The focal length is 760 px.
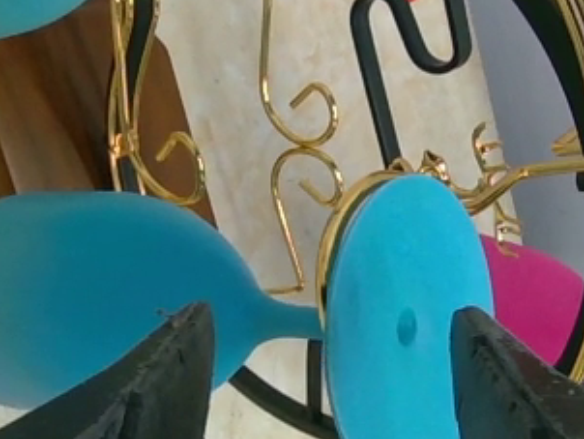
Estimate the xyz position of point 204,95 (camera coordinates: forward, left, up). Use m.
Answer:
(0.501, 0.057, 0.081)

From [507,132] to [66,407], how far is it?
82.1cm

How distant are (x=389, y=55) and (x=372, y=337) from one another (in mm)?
540

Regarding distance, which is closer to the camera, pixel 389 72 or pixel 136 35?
pixel 136 35

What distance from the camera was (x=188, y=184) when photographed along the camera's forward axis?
0.471m

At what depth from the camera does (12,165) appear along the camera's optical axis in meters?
0.382

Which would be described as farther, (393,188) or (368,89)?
(368,89)

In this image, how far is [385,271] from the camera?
170 millimetres

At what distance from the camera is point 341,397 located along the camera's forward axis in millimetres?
158

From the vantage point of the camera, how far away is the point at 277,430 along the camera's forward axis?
529 mm

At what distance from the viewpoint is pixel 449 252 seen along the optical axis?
188 mm

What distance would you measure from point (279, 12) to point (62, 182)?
240 mm

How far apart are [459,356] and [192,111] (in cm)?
38.3

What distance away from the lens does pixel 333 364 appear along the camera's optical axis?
15.8 centimetres

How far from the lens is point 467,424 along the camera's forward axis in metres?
0.126

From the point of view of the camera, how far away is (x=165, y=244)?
0.225 metres

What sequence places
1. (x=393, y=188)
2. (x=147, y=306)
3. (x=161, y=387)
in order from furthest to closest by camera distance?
1. (x=147, y=306)
2. (x=393, y=188)
3. (x=161, y=387)

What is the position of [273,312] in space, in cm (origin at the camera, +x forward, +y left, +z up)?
(21.0, 0.5, -2.6)

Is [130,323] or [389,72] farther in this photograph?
[389,72]

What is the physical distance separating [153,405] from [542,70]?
0.792 metres

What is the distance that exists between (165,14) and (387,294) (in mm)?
359

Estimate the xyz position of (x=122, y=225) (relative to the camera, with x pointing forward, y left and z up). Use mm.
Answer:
(233, 51, -2)

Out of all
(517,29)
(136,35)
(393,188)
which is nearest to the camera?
(393,188)
